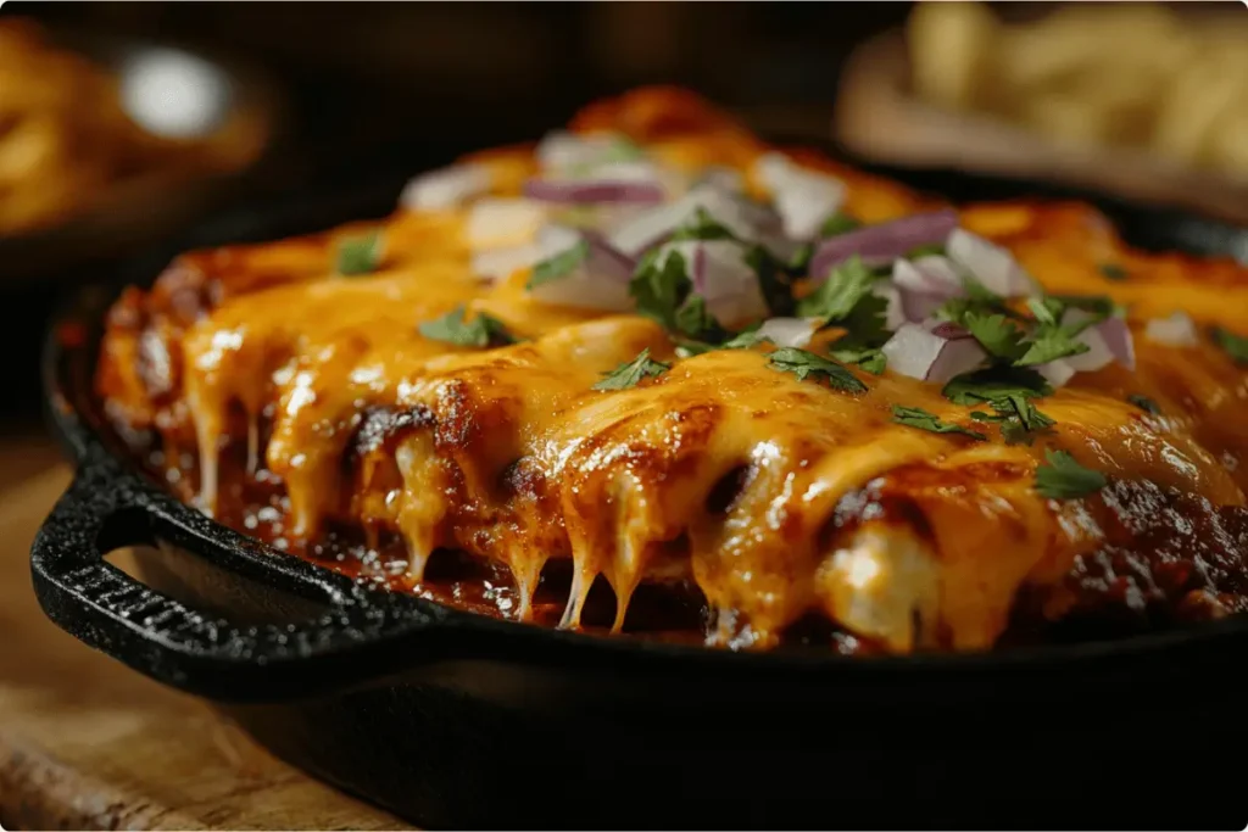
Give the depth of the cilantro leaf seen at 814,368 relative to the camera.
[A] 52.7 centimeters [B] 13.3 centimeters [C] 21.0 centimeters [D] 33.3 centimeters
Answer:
[D]
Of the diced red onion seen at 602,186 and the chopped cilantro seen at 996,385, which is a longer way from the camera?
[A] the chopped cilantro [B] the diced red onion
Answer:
[B]
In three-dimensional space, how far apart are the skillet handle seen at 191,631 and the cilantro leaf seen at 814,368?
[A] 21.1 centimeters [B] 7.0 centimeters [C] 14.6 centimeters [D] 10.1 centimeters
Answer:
[D]
